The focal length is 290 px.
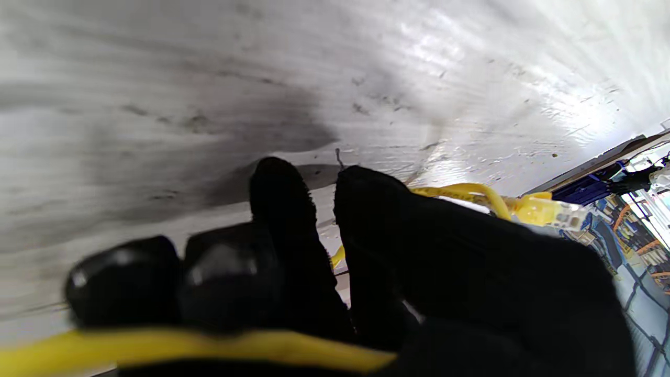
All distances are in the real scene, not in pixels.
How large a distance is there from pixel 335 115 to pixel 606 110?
0.253 m

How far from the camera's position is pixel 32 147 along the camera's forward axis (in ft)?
0.171

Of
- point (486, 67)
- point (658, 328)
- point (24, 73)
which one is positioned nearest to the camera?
point (24, 73)

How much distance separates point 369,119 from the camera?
0.091 metres

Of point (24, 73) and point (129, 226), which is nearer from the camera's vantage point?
point (24, 73)

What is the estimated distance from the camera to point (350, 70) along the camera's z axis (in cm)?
6.8

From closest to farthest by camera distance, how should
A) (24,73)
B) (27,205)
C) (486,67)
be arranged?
(24,73) < (27,205) < (486,67)

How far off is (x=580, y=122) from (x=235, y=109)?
0.862ft

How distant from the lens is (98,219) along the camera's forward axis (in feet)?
0.266

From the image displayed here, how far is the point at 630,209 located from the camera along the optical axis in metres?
2.158

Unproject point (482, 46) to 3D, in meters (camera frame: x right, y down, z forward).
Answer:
(0.042, -0.040, 0.079)

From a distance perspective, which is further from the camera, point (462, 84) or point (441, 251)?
point (462, 84)

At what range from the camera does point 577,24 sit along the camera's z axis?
0.088m

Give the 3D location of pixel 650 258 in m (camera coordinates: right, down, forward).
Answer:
(2.325, 0.500, 2.029)

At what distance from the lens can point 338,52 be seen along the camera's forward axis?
6.1cm

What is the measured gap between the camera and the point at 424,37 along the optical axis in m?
0.067

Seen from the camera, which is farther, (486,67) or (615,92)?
(615,92)

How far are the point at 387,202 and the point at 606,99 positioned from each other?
0.672 feet

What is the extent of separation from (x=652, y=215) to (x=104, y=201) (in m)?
3.161

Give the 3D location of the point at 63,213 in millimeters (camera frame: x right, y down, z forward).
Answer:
(-69, 6, 73)

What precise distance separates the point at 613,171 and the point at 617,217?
765mm

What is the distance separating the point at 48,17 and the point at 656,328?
256.0 centimetres

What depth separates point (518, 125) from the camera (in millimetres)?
159
